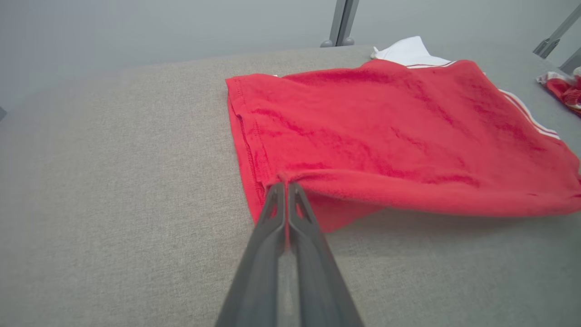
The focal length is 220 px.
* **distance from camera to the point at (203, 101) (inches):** 12
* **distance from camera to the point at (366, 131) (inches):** 10
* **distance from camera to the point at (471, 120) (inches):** 11
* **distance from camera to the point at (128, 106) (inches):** 11
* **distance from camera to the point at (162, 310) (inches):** 7
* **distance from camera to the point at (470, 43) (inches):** 18
